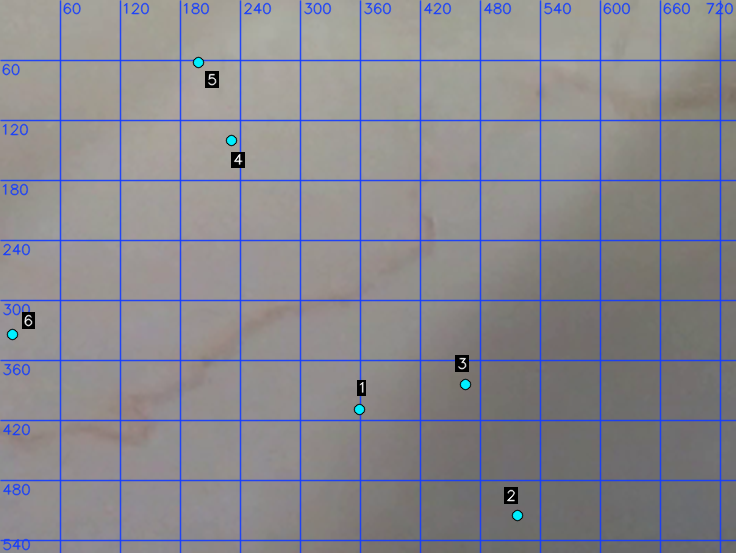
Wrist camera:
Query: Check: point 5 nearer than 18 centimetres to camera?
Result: Yes.
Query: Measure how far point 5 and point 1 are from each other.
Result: 3.3 centimetres.
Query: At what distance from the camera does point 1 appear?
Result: 9.2 centimetres.
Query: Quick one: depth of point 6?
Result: 9.9 centimetres.
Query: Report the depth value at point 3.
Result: 9.0 centimetres.
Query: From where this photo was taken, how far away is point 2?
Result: 8.9 centimetres.
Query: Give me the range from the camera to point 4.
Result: 9.6 centimetres.
